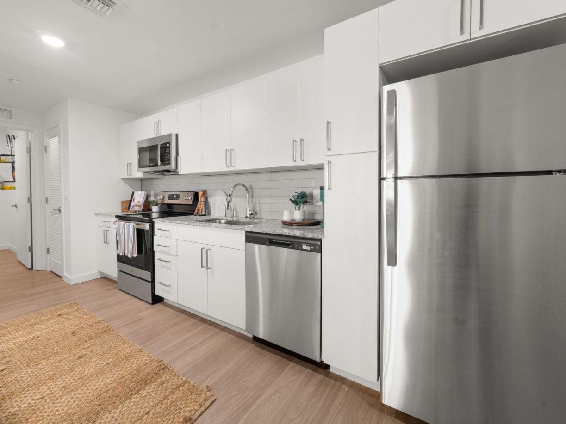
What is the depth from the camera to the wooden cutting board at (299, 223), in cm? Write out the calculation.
Edges: (281, 223), (322, 222)
Real size parallel to the image plane ≈ 33.4 cm
Size in pixels = √((322 − 281)² + (223 − 222)²) = 41 px
Focal length ≈ 270 px
Distance = focal length × real size / size in pixels = 270 × 33.4 / 41 = 220.0 cm
